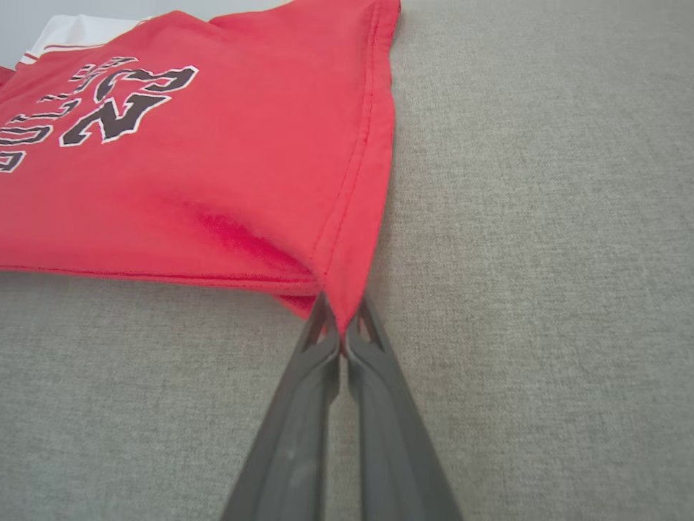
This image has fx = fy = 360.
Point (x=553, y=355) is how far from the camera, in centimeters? Maybe 12.0 centimeters.
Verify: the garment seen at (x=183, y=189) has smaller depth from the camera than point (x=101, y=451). Nope.
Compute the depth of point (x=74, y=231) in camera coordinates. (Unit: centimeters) Maybe 17.1 centimeters.
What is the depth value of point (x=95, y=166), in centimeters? About 20.3 centimeters from the camera.
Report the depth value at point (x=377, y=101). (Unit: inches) Roughly 8.3 inches.
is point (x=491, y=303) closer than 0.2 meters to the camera Yep.
